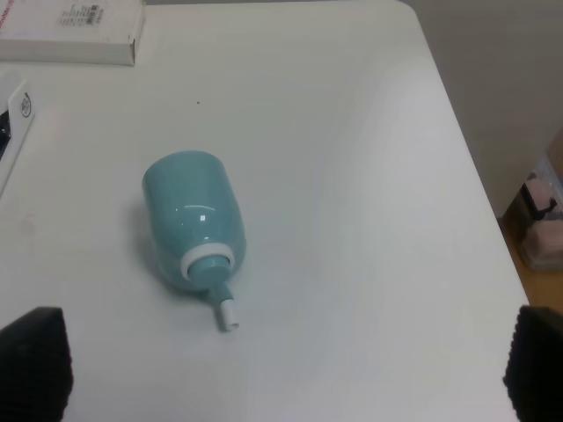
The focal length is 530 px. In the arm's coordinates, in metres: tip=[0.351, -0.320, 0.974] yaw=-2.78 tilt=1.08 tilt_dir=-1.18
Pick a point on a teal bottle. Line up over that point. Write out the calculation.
Teal bottle: pixel (194, 224)
Where the gripper would land: below the picture
Error right in the picture ~ -0.067 m
Error up in the picture ~ 0.159 m
Picture right, in the arm's axes = (cos(yaw), sin(yaw)) = (cos(-2.78), sin(-2.78)) = (-0.935, -0.354)
Picture up, in the arm's axes = (-sin(yaw), cos(yaw)) = (0.354, -0.935)
Move = error right * picture right + error up * picture up = -0.067 * (-0.935, -0.354) + 0.159 * (0.354, -0.935) = (0.119, -0.125) m
New position = tip + move = (0.351, -0.320) + (0.119, -0.125) = (0.470, -0.445) m
Length of the move = sqrt(0.119**2 + (-0.125)**2) = 0.173 m
Already lined up (within 0.02 m)? 0.173 >= 0.02, so no
